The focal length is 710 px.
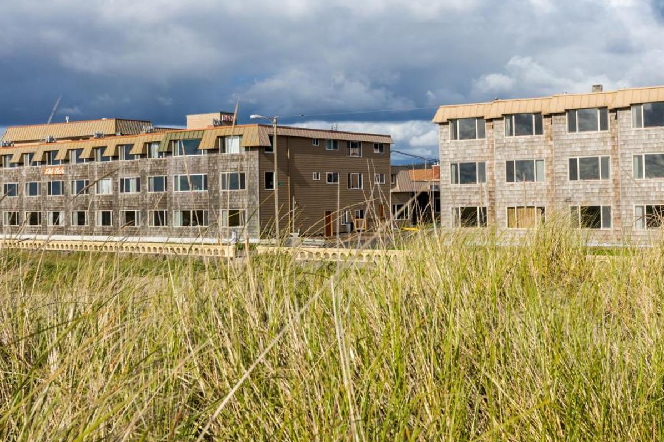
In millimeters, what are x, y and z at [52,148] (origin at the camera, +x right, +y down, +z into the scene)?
(-21050, -5536, 55023)

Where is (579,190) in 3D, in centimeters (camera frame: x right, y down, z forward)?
(1260, -154, 3534)

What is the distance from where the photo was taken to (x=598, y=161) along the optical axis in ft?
114

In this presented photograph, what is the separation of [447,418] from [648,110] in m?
34.5

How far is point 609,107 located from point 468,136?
25.3 feet

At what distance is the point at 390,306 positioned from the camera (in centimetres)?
416

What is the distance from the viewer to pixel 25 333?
4058mm

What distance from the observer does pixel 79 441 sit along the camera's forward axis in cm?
209

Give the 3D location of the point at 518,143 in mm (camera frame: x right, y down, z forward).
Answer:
(9924, -4097, 36994)

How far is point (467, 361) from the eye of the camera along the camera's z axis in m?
3.76

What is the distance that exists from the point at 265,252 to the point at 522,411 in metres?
2.82

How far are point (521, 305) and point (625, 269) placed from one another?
7.36ft

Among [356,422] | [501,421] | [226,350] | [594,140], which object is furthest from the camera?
[594,140]

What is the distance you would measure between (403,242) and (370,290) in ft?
5.53

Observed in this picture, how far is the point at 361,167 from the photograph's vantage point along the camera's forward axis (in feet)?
161

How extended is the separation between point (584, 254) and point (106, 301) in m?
5.73

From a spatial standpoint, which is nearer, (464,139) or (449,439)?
(449,439)

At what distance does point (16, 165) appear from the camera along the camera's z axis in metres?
58.5

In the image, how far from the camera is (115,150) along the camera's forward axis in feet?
168

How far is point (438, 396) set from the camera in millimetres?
3220

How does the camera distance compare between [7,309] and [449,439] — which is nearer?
[449,439]

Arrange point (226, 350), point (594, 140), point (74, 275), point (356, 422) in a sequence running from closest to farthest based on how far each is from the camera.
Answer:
1. point (356, 422)
2. point (226, 350)
3. point (74, 275)
4. point (594, 140)

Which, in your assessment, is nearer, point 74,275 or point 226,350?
point 226,350
